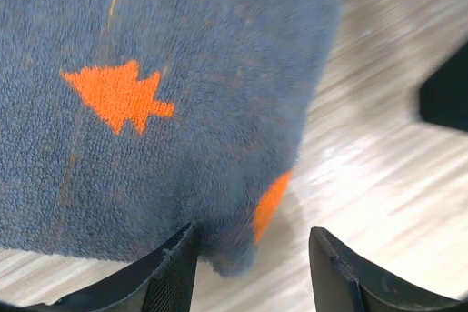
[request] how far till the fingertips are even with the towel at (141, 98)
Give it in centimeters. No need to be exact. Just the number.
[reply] 3
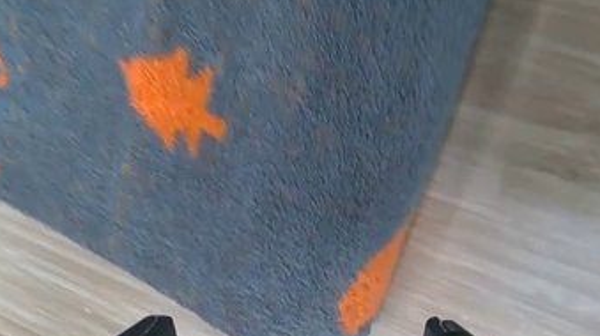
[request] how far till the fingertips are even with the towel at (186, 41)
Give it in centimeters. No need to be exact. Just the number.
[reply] 7
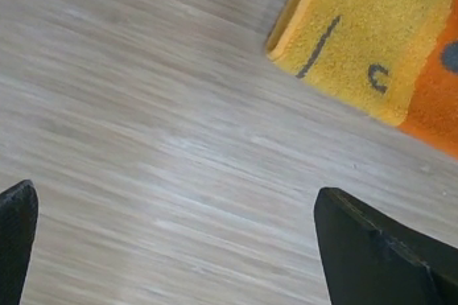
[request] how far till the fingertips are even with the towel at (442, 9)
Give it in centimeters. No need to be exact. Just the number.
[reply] 14
